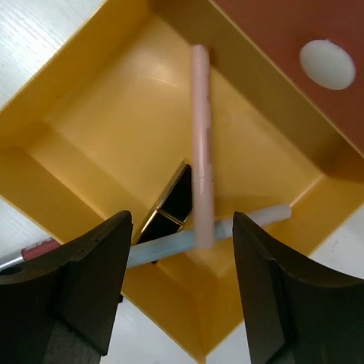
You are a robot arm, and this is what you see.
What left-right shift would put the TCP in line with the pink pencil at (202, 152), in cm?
1.2 centimeters to the right

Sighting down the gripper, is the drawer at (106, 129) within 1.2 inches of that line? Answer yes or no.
no

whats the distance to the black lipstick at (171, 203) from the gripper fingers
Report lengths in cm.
5.3 centimeters

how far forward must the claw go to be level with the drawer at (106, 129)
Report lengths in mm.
80 millimeters

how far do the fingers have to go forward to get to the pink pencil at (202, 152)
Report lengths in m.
0.058 meters

